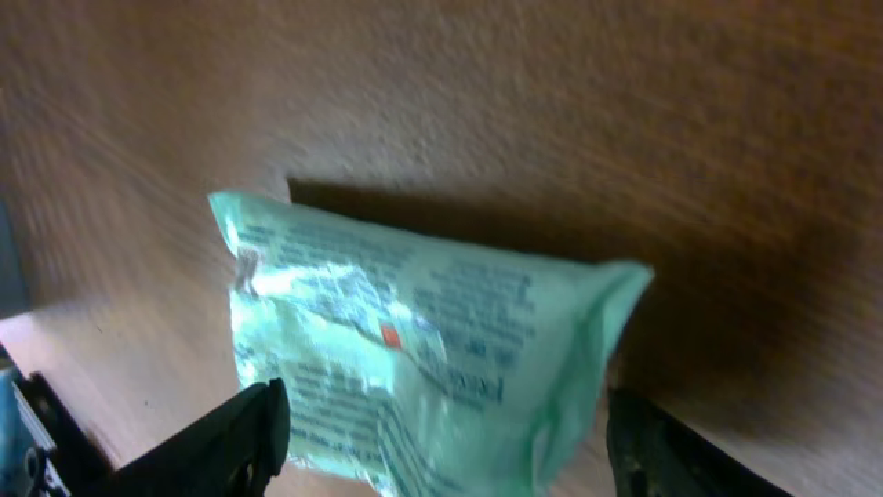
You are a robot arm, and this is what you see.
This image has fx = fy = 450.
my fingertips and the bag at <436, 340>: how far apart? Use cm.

1.6 cm

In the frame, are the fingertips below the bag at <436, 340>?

yes

